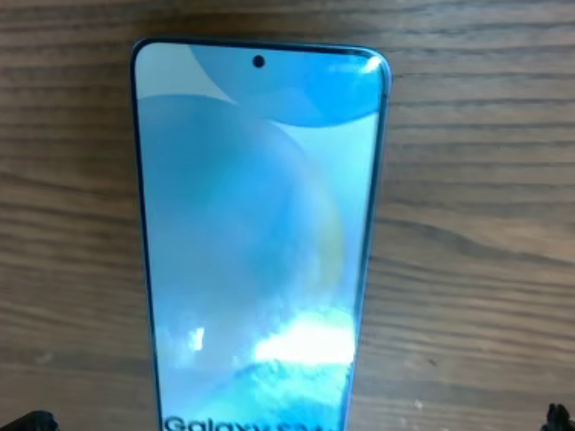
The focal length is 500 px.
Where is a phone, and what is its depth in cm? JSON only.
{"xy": [262, 112], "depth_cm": 14.7}
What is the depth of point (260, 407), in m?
0.20
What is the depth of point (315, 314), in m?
0.18
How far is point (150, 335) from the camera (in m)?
0.19
